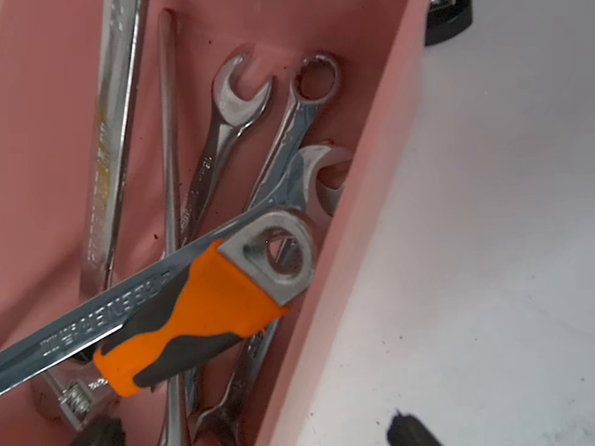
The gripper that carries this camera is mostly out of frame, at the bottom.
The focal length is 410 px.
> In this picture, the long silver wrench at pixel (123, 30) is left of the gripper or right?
Left
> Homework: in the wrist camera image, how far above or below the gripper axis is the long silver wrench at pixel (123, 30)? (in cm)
Up by 7 centimetres
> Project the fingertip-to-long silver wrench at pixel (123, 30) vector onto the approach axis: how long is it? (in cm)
About 9 centimetres
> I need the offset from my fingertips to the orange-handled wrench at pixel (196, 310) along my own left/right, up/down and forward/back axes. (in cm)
Left by 2 centimetres; up by 0 centimetres; forward by 4 centimetres
